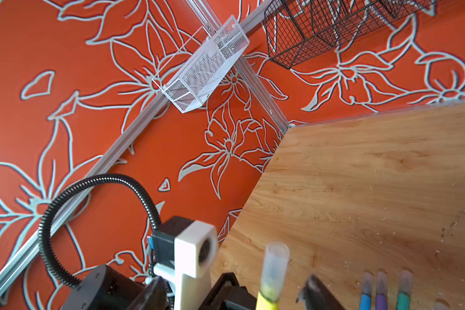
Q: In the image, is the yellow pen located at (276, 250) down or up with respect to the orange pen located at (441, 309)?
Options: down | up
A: up
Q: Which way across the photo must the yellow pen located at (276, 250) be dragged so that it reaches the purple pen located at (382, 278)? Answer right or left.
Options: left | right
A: right
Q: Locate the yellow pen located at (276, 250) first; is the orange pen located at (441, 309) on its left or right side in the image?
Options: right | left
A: right
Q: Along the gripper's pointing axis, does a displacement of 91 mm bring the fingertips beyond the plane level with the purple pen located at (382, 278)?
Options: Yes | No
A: No
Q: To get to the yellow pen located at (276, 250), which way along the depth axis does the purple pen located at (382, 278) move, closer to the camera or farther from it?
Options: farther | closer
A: closer
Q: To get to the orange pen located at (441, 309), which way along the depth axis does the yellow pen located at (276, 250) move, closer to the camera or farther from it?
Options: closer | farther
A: farther
